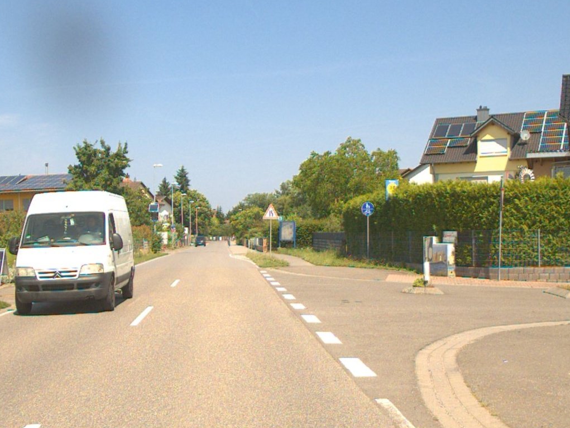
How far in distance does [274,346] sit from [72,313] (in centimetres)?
679

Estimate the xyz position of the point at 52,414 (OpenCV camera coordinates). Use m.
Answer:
(-1.97, 1.61, 7.51)

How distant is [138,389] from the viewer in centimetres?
881

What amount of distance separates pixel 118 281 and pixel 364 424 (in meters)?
12.4

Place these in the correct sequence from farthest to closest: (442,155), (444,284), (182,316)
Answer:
(442,155) → (444,284) → (182,316)

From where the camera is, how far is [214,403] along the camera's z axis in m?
8.15

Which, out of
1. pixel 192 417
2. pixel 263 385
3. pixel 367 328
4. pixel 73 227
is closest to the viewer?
pixel 192 417

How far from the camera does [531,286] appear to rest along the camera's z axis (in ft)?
92.8

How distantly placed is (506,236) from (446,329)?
57.7 ft

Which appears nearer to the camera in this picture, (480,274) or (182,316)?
(182,316)

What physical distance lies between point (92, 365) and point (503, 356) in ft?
16.5

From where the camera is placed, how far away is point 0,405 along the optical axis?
7902 mm

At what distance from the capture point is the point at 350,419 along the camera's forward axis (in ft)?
24.8

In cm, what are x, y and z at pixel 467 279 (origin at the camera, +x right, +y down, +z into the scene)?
(622, 215, 3109)

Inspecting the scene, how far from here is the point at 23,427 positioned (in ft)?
22.6

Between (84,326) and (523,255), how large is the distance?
20.3 metres

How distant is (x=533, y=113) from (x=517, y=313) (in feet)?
199

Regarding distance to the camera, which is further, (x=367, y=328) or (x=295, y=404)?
(x=367, y=328)

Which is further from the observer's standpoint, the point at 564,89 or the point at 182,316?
the point at 564,89

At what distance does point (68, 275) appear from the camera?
18139 mm

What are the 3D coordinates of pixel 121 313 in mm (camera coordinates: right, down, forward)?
(-3183, 1849, 17421)

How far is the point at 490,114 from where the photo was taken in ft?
256

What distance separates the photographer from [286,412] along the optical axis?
778 cm
